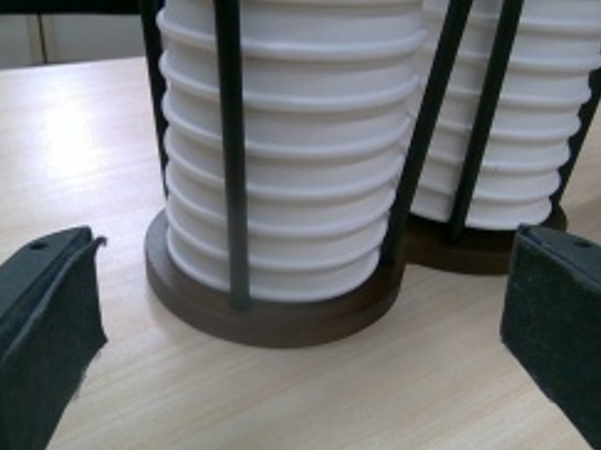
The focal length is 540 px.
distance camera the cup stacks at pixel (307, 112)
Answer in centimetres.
15.3 cm.

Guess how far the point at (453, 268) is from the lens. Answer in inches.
9.4 in.

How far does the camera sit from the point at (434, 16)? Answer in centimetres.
18.5 cm.

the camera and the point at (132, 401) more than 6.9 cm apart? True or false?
True.

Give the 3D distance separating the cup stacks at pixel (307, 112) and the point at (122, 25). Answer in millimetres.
1526 mm.

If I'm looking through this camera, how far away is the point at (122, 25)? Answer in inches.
58.5 in.

